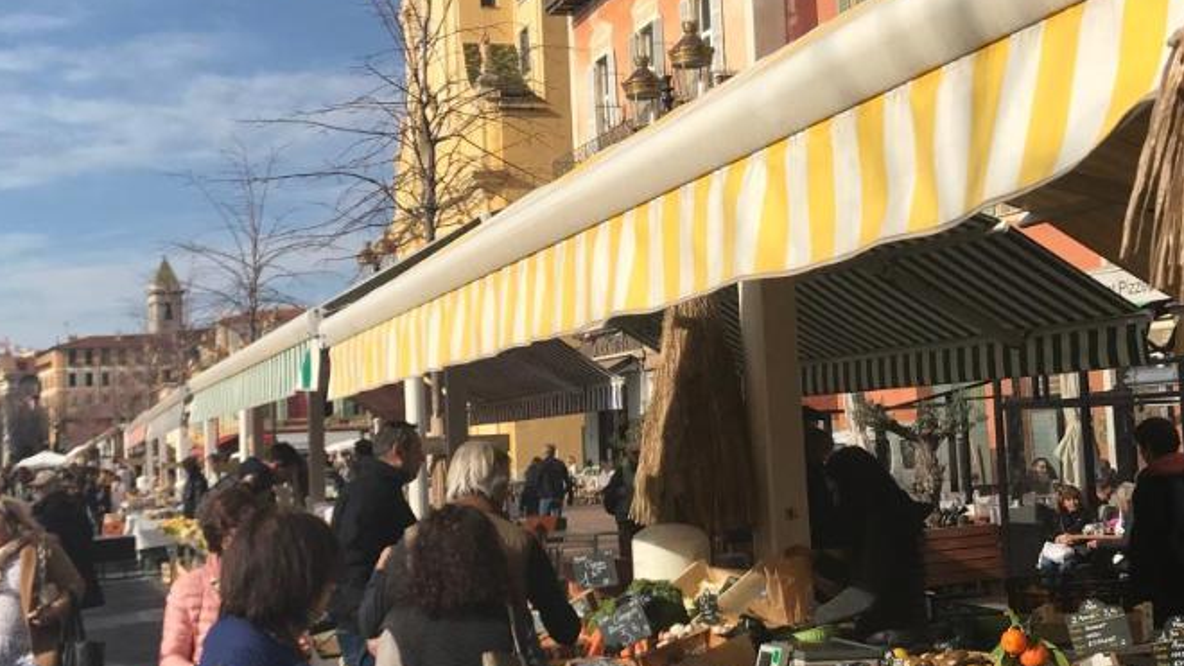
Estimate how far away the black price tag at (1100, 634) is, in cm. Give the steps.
Opposite edges: (1067, 632), (1133, 632)
Physical size ≈ 20.0 cm
Size in the image = 1133 - 1067 = 66 px
Focal length ≈ 1630 px
Distance from the camera = focal length * physical size / size in the image = 1630 * 20.0 / 66 = 493.9 cm
